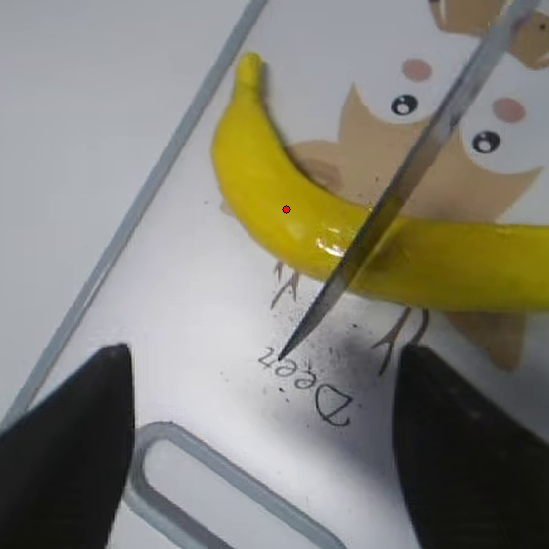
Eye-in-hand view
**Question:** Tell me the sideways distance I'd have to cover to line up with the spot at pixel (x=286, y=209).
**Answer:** Right 0.011 m.

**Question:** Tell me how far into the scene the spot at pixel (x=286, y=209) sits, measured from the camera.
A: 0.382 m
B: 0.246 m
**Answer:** B: 0.246 m

